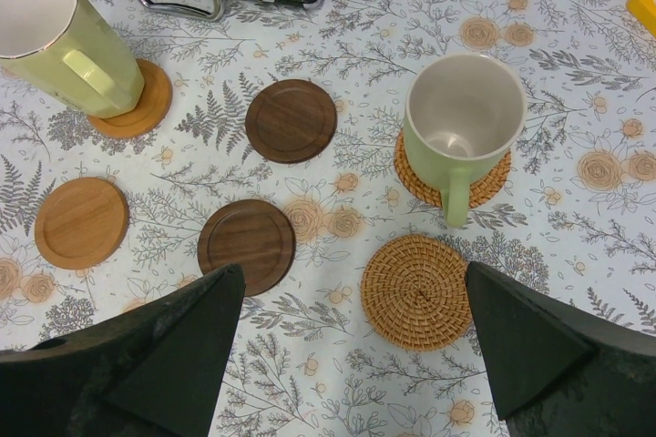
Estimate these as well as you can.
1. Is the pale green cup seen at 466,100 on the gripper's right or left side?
right
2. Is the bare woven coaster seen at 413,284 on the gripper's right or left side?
right
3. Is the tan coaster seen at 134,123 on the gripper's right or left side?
left
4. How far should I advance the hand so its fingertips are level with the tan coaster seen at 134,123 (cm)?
24.8 cm
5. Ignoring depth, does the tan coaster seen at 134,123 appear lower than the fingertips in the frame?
no
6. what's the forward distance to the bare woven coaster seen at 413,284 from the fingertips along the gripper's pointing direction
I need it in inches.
3.8 in
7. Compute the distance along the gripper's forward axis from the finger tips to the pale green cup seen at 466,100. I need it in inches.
7.6 in
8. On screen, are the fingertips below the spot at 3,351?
no
